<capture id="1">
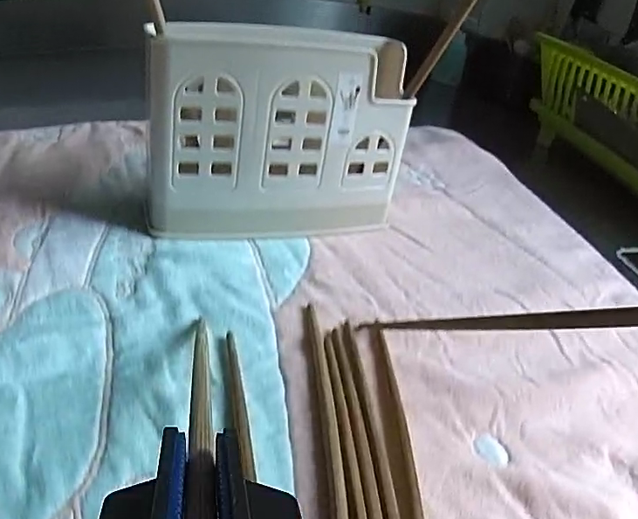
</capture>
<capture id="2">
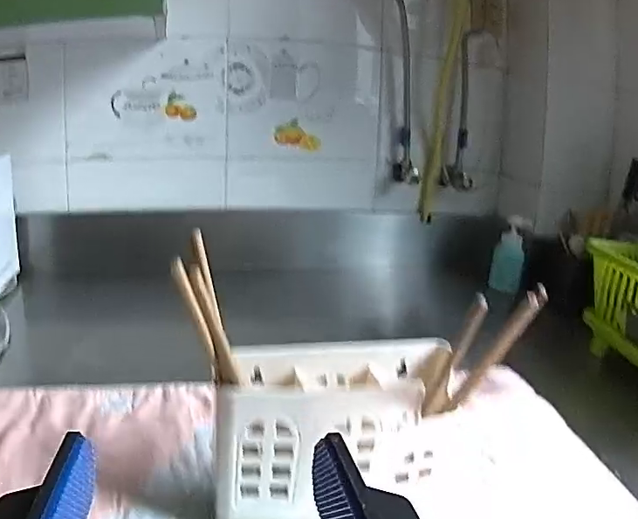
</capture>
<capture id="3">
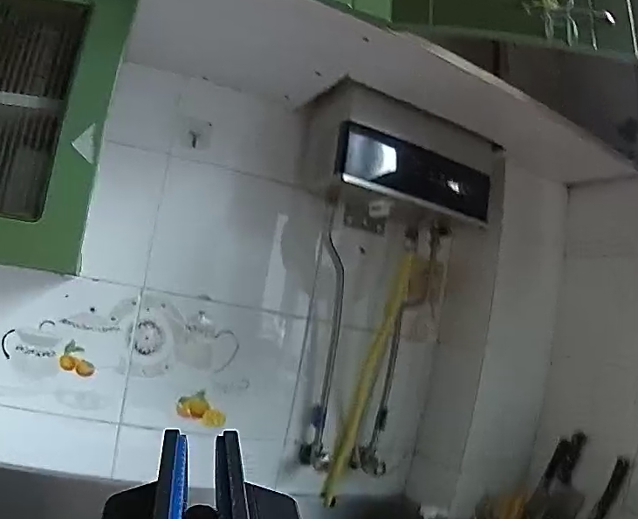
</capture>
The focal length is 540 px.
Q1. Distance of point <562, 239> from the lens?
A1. 118.6 cm

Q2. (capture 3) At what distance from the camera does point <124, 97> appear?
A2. 92.5 cm

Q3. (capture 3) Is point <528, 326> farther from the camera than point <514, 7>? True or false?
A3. True

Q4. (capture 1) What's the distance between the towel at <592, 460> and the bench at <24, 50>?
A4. 110.5 cm

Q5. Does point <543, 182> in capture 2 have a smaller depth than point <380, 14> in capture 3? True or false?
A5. False

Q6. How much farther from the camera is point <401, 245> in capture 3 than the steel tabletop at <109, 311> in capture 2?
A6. 29.0 cm

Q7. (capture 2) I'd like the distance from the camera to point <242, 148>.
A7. 110.0 cm

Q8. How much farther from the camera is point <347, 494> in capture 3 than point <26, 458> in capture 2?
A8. 64.3 cm

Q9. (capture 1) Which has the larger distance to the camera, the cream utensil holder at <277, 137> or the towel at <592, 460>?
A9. The cream utensil holder

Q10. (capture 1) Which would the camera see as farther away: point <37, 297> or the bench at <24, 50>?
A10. The bench at <24, 50>

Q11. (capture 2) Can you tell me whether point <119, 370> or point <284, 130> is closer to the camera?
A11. Point <119, 370>

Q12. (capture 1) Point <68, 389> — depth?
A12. 24.2 cm

